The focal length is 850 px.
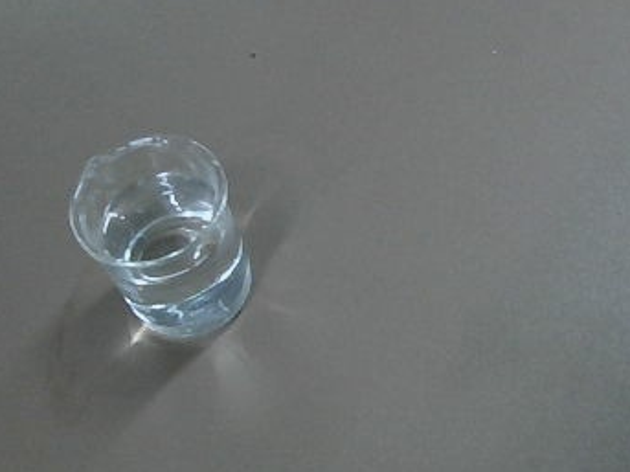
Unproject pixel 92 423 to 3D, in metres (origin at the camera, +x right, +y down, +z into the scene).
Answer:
(-0.077, 0.065, 0.300)

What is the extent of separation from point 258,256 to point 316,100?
0.078m

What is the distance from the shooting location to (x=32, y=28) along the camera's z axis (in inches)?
15.92

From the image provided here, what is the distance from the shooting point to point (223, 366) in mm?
305

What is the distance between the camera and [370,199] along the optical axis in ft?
1.098

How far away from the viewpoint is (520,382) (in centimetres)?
28.8

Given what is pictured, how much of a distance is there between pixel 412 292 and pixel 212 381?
0.258 ft

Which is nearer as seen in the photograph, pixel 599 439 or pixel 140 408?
pixel 599 439

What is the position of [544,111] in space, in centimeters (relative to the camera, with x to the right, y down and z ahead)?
(9.5, -5.2, 34.7)

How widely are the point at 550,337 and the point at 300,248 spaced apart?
3.90 inches

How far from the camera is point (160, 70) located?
38.2 centimetres

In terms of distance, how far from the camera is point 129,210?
11.91 inches

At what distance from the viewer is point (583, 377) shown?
0.286 metres

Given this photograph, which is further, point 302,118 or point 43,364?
point 302,118

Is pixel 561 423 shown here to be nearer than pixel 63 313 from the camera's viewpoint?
Yes

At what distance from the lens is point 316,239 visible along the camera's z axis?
12.92 inches

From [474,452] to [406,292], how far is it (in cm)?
6.4
